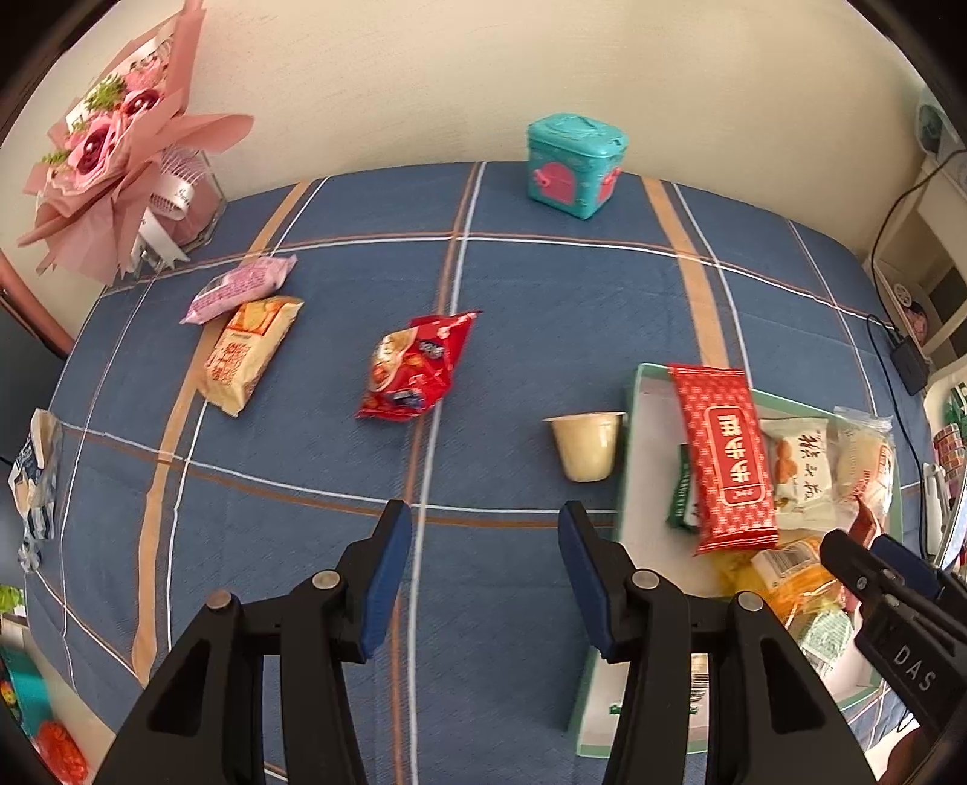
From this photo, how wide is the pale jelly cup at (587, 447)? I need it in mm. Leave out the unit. 35
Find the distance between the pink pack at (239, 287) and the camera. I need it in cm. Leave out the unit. 24.2
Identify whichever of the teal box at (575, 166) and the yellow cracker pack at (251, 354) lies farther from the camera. teal box
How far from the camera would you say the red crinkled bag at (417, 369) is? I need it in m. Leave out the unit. 0.201
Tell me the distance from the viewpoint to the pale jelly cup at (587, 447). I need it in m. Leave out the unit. 0.193
